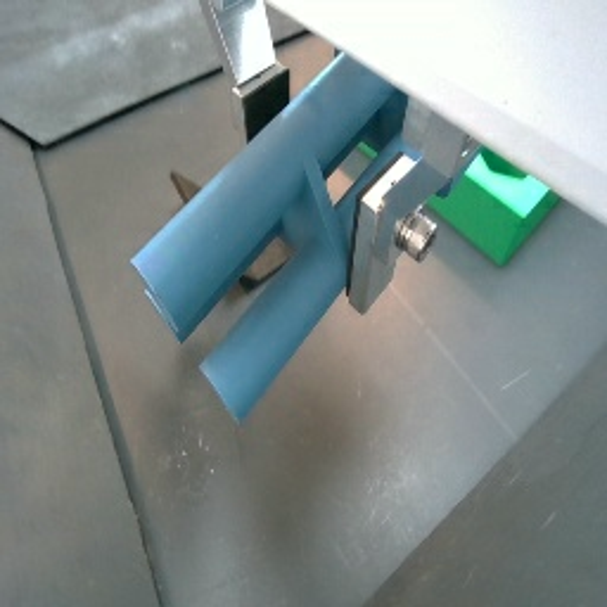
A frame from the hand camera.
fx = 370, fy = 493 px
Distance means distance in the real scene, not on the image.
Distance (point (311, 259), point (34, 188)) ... 41.3 centimeters.
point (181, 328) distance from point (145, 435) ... 20.4 centimeters.
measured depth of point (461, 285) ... 33.8 centimeters.
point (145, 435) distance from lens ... 28.3 centimeters.
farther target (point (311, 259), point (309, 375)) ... Point (309, 375).
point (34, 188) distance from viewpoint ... 40.4 centimeters.
